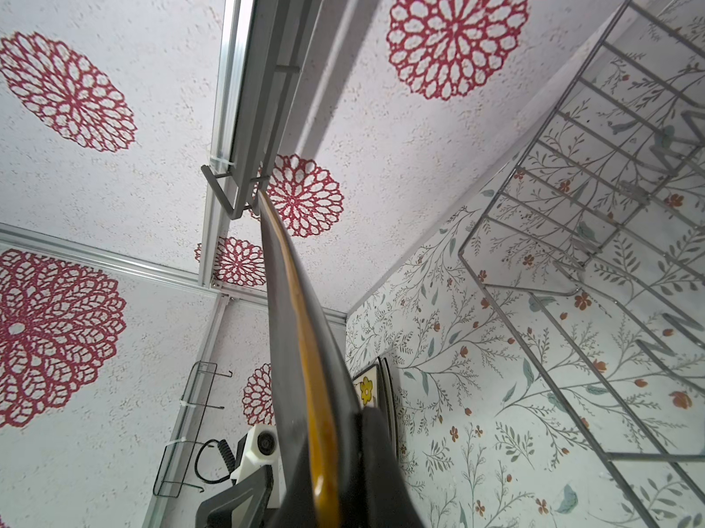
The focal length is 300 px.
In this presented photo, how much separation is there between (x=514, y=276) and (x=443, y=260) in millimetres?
155

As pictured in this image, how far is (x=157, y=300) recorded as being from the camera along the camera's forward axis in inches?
30.04

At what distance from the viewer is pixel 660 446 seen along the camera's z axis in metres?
0.236

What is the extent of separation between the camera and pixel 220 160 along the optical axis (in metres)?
0.483

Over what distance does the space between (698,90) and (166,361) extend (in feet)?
3.120

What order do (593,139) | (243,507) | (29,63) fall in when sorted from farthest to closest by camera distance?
1. (29,63)
2. (593,139)
3. (243,507)

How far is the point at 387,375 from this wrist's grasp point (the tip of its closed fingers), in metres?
0.504

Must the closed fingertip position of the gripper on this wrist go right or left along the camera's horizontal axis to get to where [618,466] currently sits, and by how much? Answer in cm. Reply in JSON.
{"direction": "right", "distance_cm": 22.5}

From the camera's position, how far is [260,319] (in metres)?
0.872

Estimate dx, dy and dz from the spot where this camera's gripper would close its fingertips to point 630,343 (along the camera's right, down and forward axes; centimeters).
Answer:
(24.8, 1.8, 17.2)

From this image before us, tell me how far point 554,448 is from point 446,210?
0.399 m

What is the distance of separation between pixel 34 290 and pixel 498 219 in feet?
3.195

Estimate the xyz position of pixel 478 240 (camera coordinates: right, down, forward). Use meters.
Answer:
(0.198, -0.035, 0.472)

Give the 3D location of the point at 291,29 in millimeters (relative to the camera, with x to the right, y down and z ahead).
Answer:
(-59, -209, 275)

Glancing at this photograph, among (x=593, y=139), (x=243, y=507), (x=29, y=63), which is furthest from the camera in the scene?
(x=29, y=63)

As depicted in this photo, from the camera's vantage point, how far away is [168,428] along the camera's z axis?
65.4 centimetres

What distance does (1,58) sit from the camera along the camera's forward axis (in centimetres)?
39.5

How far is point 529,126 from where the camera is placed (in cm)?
45.1

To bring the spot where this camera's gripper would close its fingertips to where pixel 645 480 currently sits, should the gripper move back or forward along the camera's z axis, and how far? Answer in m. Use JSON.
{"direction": "forward", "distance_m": 0.144}

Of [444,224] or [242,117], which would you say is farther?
[444,224]

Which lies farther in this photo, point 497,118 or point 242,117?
point 497,118

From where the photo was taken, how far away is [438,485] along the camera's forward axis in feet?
1.394

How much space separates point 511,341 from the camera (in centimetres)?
37.6

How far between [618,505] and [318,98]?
0.534 m

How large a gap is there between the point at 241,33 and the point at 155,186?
359mm

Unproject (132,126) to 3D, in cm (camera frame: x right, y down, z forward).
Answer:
(-36.1, -21.1, 47.2)
